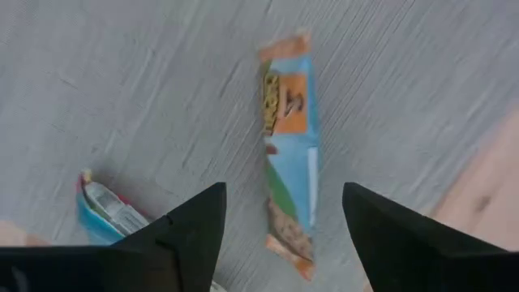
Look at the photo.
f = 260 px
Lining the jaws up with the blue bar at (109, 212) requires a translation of 11.8 centimeters to the left and 5.4 centimeters down.
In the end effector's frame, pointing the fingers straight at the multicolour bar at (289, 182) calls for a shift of 0.7 centimeters to the right and 2.3 centimeters down.
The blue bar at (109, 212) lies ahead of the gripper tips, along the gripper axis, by 6.2 centimeters.
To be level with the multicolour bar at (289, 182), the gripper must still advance 5.1 centimeters.
